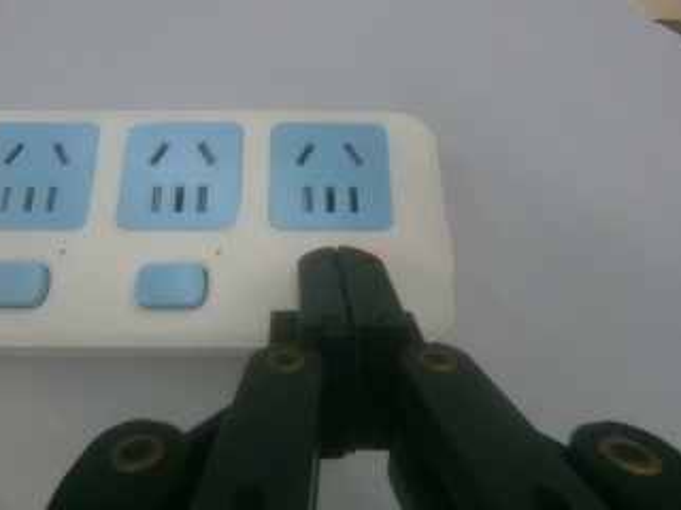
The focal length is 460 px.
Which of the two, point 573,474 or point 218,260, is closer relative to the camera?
point 573,474

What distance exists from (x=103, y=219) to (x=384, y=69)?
0.396 feet

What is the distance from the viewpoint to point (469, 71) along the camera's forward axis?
187 millimetres

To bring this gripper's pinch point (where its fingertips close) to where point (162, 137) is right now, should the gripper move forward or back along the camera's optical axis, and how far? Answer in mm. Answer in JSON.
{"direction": "forward", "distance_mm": 18}

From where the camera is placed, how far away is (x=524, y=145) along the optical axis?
0.179 metres

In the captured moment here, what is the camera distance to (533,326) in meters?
0.157

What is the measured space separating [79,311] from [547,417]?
0.460 feet

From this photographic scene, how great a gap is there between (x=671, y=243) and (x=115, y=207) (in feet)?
0.605

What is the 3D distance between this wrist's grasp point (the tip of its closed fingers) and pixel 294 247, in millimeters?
18

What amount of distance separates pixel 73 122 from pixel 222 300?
0.071 meters

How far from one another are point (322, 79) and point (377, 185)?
0.068 metres

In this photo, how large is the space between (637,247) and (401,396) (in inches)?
5.40

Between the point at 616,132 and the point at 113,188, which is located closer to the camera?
the point at 113,188

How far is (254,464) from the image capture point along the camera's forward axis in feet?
0.171

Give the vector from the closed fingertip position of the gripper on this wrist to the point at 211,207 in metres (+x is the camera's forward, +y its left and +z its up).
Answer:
(0.013, 0.033, 0.020)

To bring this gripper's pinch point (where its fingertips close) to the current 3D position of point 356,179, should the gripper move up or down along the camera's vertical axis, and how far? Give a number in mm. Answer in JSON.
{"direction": "up", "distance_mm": 28}

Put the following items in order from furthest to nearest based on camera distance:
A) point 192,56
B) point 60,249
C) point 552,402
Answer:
1. point 192,56
2. point 552,402
3. point 60,249

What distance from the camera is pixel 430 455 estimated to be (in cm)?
6.2

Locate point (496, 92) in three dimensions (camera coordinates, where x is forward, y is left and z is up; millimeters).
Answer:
(185, -60, 63)

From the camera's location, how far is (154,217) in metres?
0.123

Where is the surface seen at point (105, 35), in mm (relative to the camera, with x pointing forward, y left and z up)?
(175, 94, 88)

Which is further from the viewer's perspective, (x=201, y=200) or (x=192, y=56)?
(x=192, y=56)

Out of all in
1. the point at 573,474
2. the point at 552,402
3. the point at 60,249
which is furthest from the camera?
the point at 552,402

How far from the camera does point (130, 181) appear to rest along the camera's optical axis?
0.125m

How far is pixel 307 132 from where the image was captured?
137 mm

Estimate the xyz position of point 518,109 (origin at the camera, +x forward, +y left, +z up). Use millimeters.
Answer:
(184, -67, 56)

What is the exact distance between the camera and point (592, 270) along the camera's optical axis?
0.166 metres
